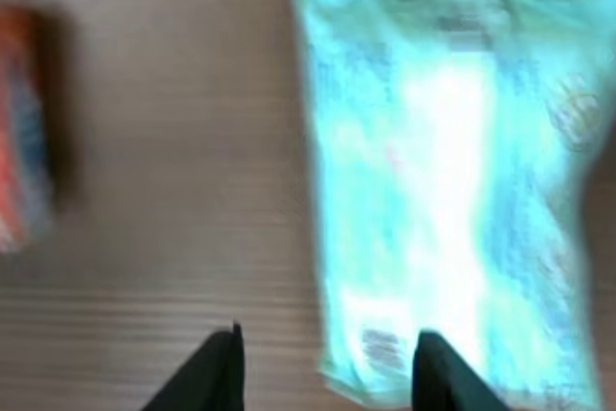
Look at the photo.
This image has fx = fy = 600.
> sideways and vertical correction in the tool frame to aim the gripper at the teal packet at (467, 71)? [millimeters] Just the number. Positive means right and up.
[31, 29]
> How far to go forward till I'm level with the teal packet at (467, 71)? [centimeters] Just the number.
5.6
